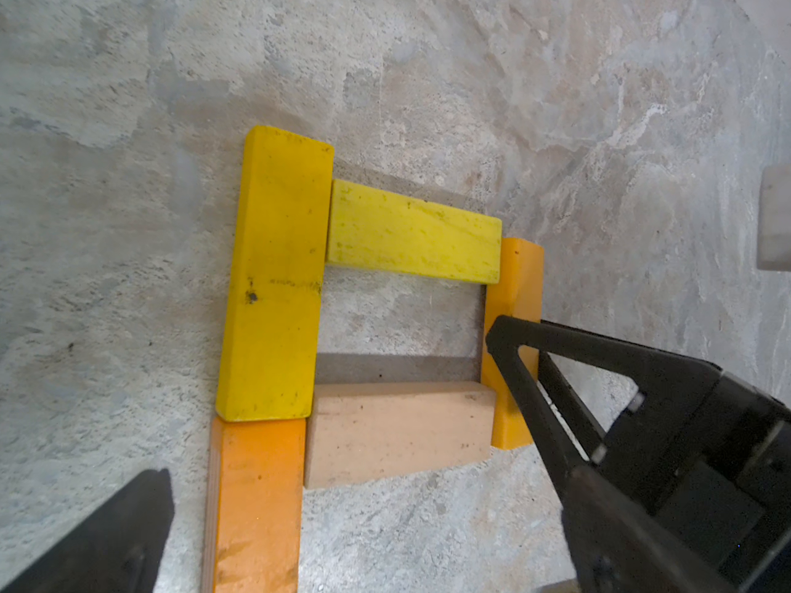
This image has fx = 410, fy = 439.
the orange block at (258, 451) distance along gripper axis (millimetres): 27
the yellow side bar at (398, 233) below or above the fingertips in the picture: above
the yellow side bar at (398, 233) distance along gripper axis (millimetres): 82
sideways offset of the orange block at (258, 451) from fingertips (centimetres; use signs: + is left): 3
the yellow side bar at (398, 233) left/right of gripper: right
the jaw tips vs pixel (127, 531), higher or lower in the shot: higher
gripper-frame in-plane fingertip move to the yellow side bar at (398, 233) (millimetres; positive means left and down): -12, -21
